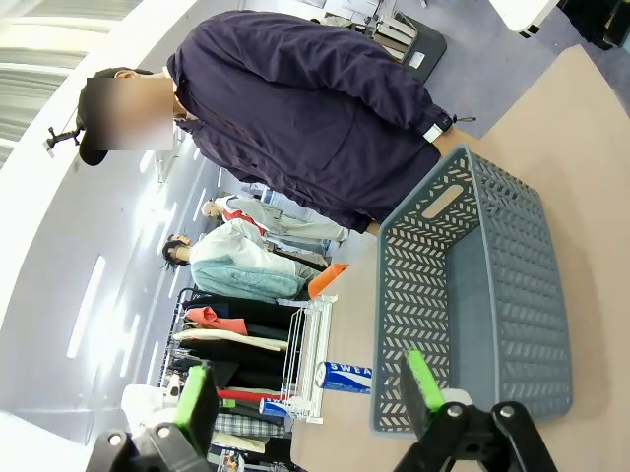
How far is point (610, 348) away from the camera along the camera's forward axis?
9.00 inches

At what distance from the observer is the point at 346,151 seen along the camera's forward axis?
683 millimetres

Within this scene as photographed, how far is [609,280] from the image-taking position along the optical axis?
0.249 metres

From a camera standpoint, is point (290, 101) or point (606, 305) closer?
point (606, 305)

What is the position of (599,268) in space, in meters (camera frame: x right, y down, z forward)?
(0.279, 0.021, 0.264)

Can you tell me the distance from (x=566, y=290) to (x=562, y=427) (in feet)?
0.456

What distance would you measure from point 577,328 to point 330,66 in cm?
53.2

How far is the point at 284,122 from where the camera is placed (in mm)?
664

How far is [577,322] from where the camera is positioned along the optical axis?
0.277 metres

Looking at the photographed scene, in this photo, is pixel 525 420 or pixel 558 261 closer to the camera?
pixel 525 420

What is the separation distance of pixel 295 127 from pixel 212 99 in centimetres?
18.1

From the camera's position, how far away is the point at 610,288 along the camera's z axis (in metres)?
0.246

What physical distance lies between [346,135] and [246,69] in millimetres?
232

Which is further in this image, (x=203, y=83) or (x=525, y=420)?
(x=203, y=83)

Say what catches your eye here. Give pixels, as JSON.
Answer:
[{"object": "basket", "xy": [493, 296]}, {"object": "loose can", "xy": [346, 376]}]

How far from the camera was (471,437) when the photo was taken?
0.083m

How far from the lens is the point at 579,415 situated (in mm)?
237

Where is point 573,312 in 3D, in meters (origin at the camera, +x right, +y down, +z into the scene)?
(0.262, 0.065, 0.286)
